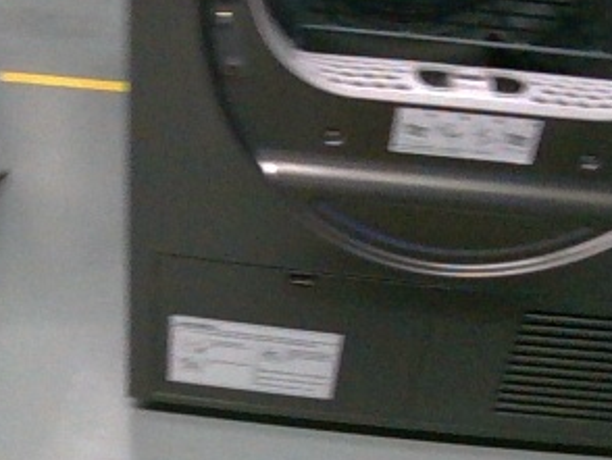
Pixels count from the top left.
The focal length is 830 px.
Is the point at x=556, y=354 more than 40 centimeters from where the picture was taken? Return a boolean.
true
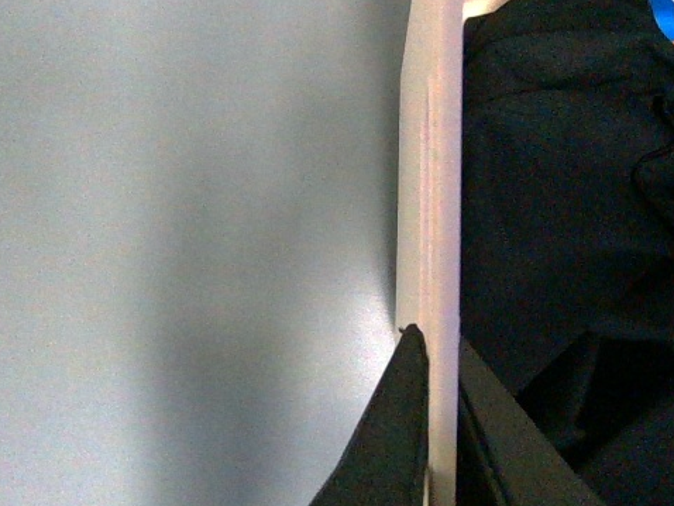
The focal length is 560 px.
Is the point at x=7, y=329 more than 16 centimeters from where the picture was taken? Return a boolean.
true
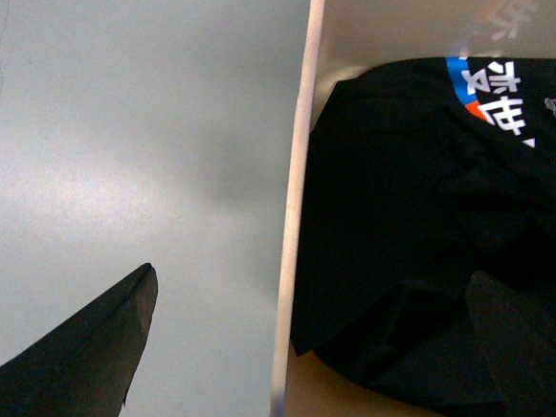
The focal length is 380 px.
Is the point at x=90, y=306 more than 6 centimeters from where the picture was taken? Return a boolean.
true
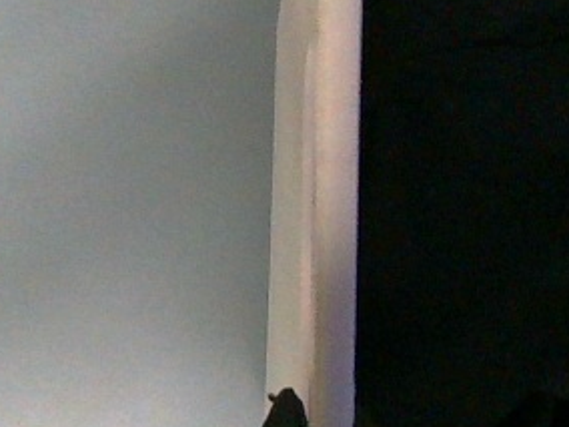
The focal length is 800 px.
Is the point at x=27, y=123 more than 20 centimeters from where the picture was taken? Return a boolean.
true
